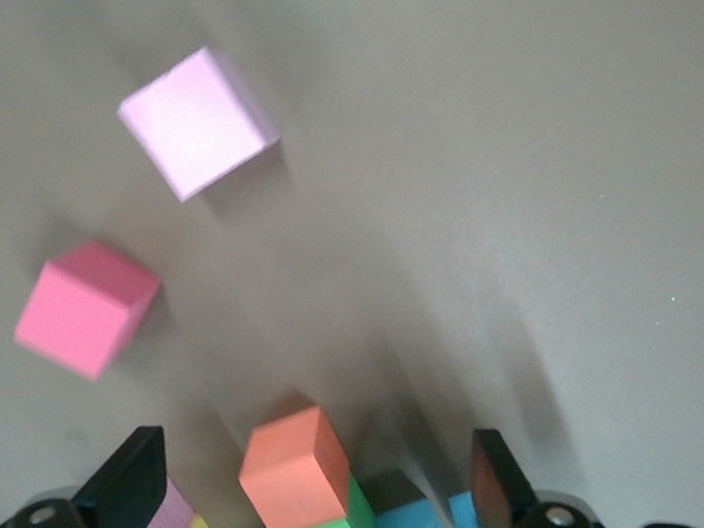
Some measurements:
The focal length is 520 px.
Relative to the camera, the spot at pixel (495, 101) sits at a depth of 347 mm.
Along the camera's viewing axis, the spot at pixel (626, 496) is 447 mm out.
In the comparison between the spot at pixel (653, 495) and the spot at pixel (695, 285), the closer to the camera is the spot at pixel (695, 285).
The estimated depth of the spot at pixel (31, 164) from the camera is 364 mm.
